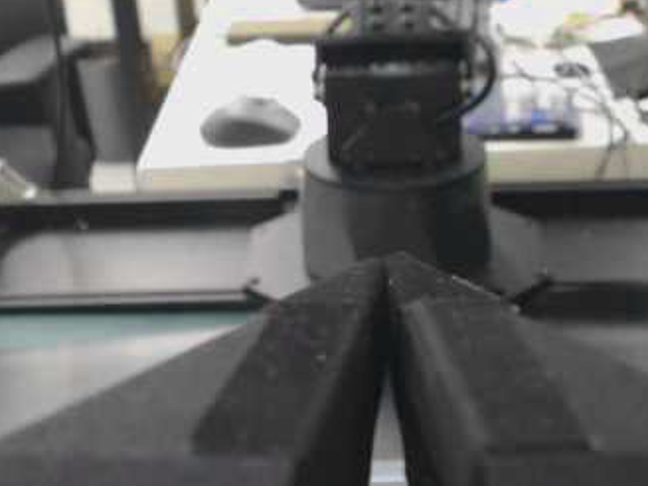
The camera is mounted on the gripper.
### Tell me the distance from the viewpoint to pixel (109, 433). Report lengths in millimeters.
90 millimeters

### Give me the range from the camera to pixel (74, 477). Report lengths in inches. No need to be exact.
3 inches

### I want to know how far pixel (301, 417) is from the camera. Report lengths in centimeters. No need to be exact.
10 centimeters

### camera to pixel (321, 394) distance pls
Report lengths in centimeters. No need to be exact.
10 centimeters

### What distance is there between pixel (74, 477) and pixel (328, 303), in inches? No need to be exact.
2 inches

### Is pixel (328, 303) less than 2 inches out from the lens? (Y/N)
N

